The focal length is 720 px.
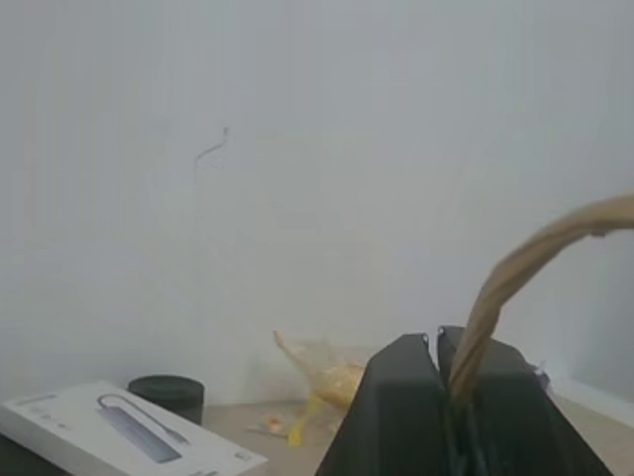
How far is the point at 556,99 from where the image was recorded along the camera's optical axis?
0.863 meters

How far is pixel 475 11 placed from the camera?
0.798 metres

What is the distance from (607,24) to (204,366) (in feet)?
2.098

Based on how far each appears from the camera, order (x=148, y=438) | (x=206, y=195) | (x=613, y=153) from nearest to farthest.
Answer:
(x=148, y=438) → (x=206, y=195) → (x=613, y=153)

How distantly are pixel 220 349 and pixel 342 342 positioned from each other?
0.446 ft

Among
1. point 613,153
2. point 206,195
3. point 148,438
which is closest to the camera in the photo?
point 148,438

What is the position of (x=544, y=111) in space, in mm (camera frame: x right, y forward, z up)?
(271, 856, 151)

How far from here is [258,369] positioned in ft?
2.328

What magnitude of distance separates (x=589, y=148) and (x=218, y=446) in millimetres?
617

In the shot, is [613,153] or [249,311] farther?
[613,153]

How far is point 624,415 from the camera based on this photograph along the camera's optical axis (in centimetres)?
80.4

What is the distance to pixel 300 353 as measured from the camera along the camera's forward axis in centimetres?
66.9

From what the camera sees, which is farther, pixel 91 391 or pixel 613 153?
pixel 613 153

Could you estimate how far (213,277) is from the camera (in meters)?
0.678

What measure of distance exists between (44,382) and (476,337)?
599mm

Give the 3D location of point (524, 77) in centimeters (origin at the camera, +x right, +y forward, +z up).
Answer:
(24.0, 83.8, 18.6)

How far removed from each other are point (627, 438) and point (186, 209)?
0.516m

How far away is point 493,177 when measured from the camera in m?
0.831

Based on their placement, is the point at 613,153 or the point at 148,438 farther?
the point at 613,153

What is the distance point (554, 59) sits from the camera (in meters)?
0.855

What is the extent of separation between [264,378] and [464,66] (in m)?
0.401

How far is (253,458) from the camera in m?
0.527

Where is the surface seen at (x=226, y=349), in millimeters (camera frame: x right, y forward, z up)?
(-86, 690, -107)
